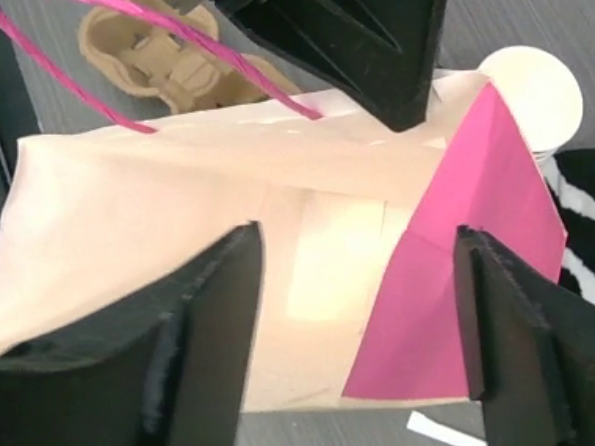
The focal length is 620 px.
Tell me how much more distant the surface at <448, 41> is than the surface at <487, 201>. Measure in cm.
Relative to the camera, the surface at <448, 41> is deeper than the surface at <487, 201> by 39.0 cm.
closer one? the surface at <224, 89> / the surface at <479, 129>
Comparing how far the surface at <224, 89> and the surface at <479, 129> are from the camera, the nearer is the surface at <479, 129>.
Find the depth of the surface at <229, 415>. Measure in cm.
The surface at <229, 415> has a depth from the camera of 12.4 cm.
